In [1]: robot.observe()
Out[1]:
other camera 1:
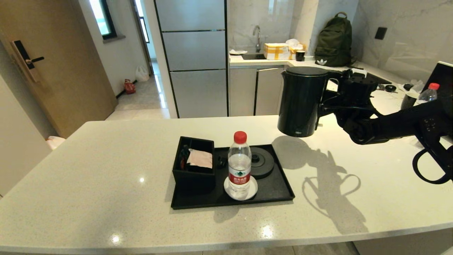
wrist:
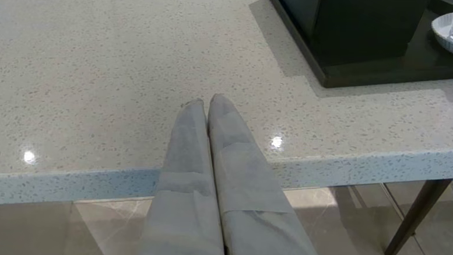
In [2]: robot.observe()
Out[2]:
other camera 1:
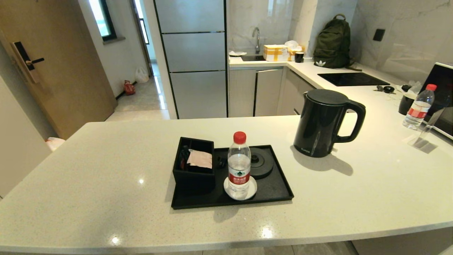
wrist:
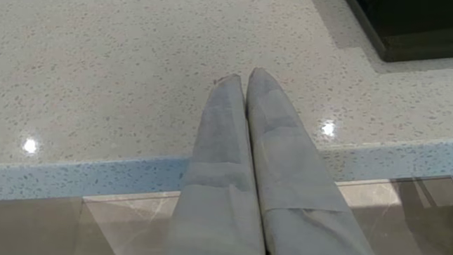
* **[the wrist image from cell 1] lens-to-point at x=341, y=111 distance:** 368 mm
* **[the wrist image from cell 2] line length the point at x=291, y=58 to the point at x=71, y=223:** 988 mm
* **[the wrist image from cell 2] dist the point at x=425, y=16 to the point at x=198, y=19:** 208 mm
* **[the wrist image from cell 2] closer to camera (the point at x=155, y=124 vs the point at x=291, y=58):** the point at x=155, y=124
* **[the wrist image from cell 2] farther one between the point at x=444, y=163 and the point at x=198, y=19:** the point at x=198, y=19
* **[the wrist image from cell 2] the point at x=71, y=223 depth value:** 1199 mm
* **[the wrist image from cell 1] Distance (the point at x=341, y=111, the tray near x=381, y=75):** 62 mm
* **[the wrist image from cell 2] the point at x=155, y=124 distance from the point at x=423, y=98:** 205 mm
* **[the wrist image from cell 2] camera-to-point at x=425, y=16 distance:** 418 mm
